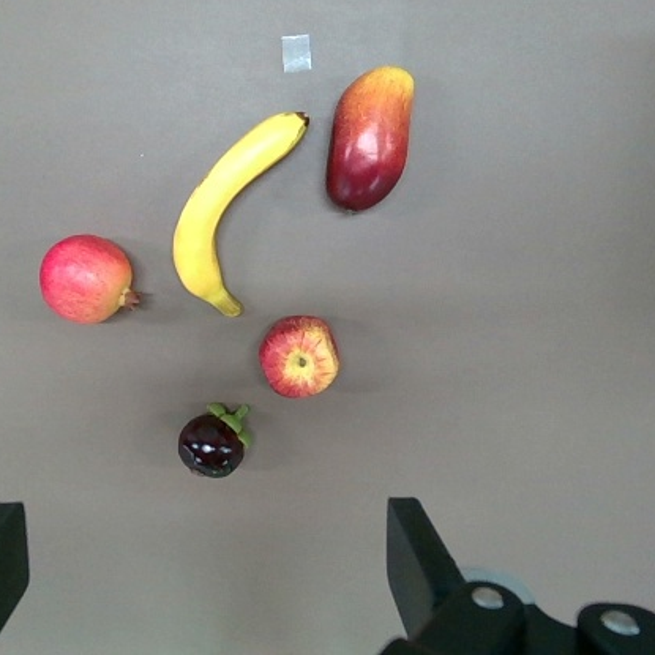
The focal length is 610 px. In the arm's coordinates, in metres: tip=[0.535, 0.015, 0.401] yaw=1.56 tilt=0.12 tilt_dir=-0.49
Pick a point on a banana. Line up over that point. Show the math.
Banana: at (278, 134)
Going straight down, the gripper lands at: (263, 263)
Offset right in the image ~ 0.017 m
Offset up in the image ~ 0.114 m
Image right, in the arm's axes = (cos(yaw), sin(yaw)) = (cos(1.56), sin(1.56)) = (0.011, 1.000)
Image up, in the arm's axes = (-sin(yaw), cos(yaw)) = (-1.000, 0.011)
Move = offset right * image right + offset up * image up = 0.017 * (0.011, 1.000) + 0.114 * (-1.000, 0.011) = (-0.114, 0.018) m
Goal = tip + move = (0.535, 0.015) + (-0.114, 0.018) = (0.421, 0.033) m
Length of the move = sqrt((-0.114)**2 + 0.018**2) = 0.115 m
Already lined up (within 0.02 m)? 0.115 >= 0.02, so no
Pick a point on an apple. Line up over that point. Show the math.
Apple: at (299, 355)
Going straight down, the gripper lands at: (263, 263)
Offset right in the image ~ 0.032 m
Offset up in the image ~ -0.070 m
Image right, in the arm's axes = (cos(yaw), sin(yaw)) = (cos(1.56), sin(1.56)) = (0.011, 1.000)
Image up, in the arm's axes = (-sin(yaw), cos(yaw)) = (-1.000, 0.011)
Move = offset right * image right + offset up * image up = 0.032 * (0.011, 1.000) + (-0.070) * (-1.000, 0.011) = (0.070, 0.031) m
Goal = tip + move = (0.535, 0.015) + (0.070, 0.031) = (0.605, 0.046) m
Length of the move = sqrt(0.070**2 + 0.031**2) = 0.077 m
Already lined up (within 0.02 m)? 0.077 >= 0.02, so no
